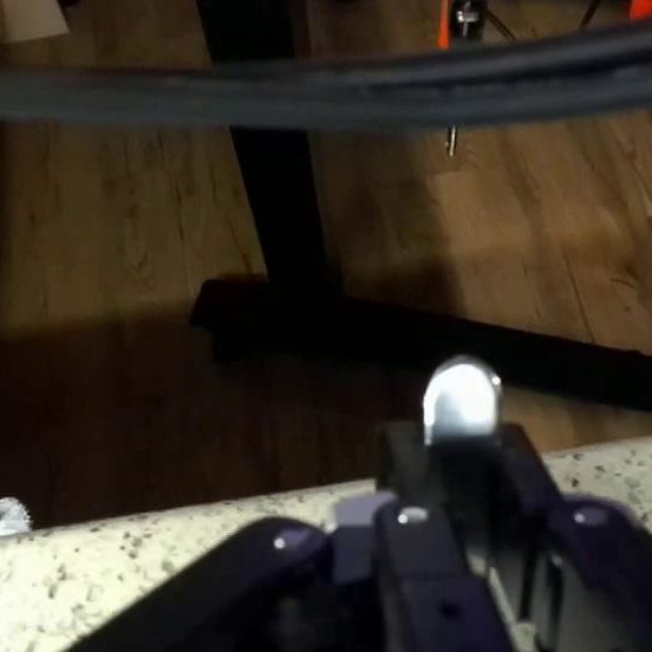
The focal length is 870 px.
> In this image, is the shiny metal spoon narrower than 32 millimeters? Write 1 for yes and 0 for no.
1
